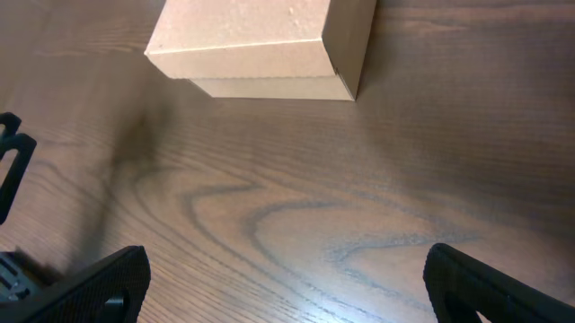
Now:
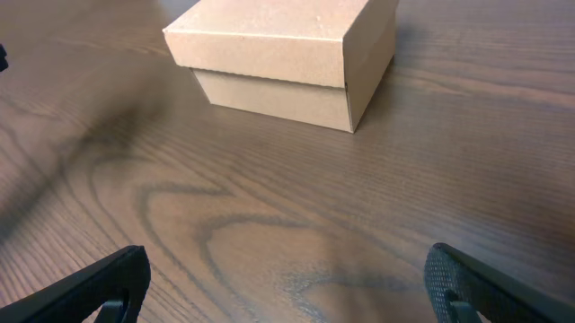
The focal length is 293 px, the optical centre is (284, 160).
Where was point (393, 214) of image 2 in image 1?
[407, 177]
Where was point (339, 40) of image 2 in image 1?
[318, 39]
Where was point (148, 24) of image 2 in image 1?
[115, 14]
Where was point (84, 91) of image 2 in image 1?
[91, 109]
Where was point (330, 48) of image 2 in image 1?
[311, 47]
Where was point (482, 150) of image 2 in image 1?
[482, 93]
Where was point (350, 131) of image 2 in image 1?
[352, 99]
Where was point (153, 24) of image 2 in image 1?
[120, 13]
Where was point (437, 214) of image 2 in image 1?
[446, 170]
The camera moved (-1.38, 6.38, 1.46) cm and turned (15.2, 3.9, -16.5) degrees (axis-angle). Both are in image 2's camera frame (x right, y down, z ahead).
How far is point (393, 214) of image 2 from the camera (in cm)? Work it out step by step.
Match in image 1: (407, 177)
Lens distortion: small
Corrected for the turn = (407, 177) rotated by (-15.2, -3.9, 16.5) degrees = (370, 289)
Shift in y = 289 - 214 = 75 px
Pixels from centre = 289 - 160 = 129 px
Depth = (focal length · move down - pixels from centre · move ahead) / shift = (293 · 6.38 - 129 · 1.46) / 75 = (1869.34 - 188.34) / 75 = 1681 / 75 = 22.4 cm
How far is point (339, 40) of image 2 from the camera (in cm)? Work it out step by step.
Match in image 1: (318, 39)
Lens distortion: small
Corrected for the turn = (318, 39) rotated by (-15.2, -3.9, 16.5) degrees = (316, 133)
Shift in y = 133 - 40 = 93 px
Pixels from centre = 133 - 160 = -27 px
Depth = (focal length · move down - pixels from centre · move ahead) / shift = (293 · 6.38 - (-27) · 1.46) / 93 = (1869.34 - (-39.42)) / 93 = 1908.76 / 93 = 20.5 cm
